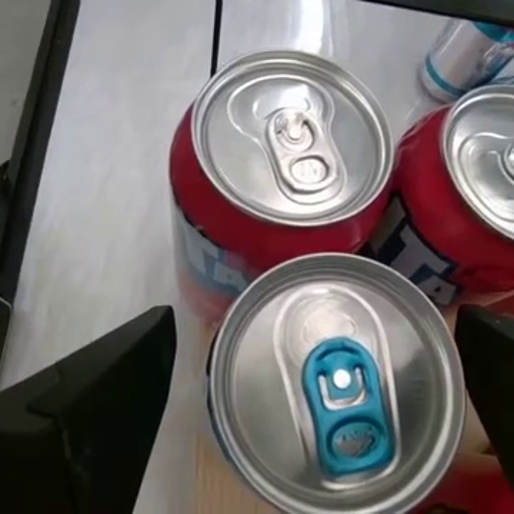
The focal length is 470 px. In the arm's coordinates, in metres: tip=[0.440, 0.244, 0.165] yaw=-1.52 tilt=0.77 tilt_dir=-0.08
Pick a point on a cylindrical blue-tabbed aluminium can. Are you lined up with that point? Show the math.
Cylindrical blue-tabbed aluminium can: at (334, 374)
Where the gripper would land if lowered straight down: (315, 335)
Offset right in the picture ≈ 0.000 m
Offset up in the picture ≈ -0.011 m
Picture right, in the arm's axes = (cos(yaw), sin(yaw)) = (cos(-1.52), sin(-1.52)) = (0.051, -0.999)
Picture up, in the arm's axes = (-sin(yaw), cos(yaw)) = (0.999, 0.051)
Move = offset right · picture right + offset up · picture up = 0.000 · (0.051, -0.999) + (-0.011) · (0.999, 0.051) = (-0.011, -0.001) m
Target = tip + move = (0.440, 0.244) + (-0.011, -0.001) = (0.429, 0.243) m
Length of the move = √((-0.011)² + (-0.001)²) = 0.011 m
Lined up (within 0.02 m)? 0.011 < 0.02, so yes
